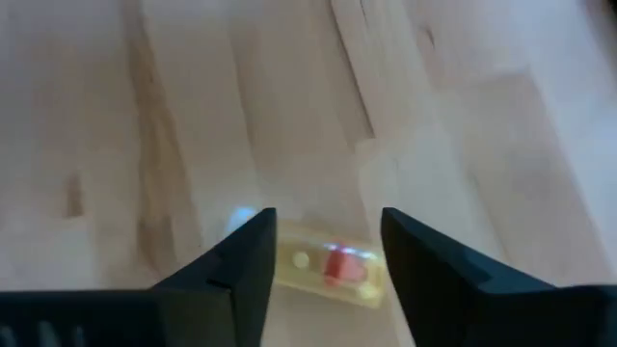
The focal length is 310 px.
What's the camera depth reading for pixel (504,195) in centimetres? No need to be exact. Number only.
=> 13
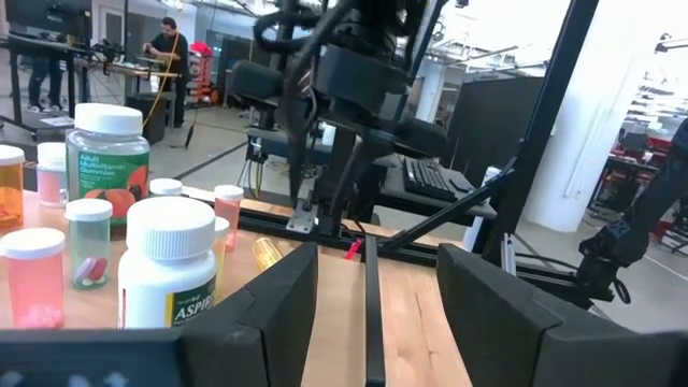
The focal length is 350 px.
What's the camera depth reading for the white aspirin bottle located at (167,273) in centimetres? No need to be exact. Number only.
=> 18
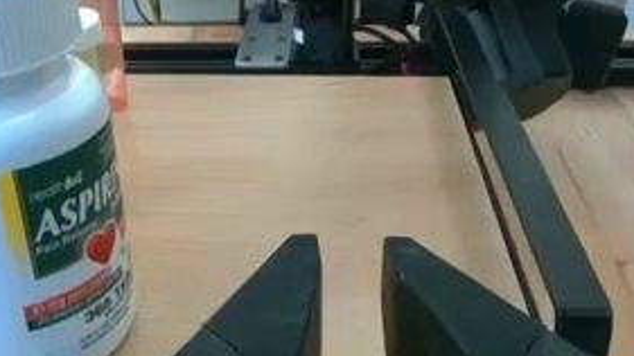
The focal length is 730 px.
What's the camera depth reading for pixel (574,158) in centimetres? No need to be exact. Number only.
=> 56
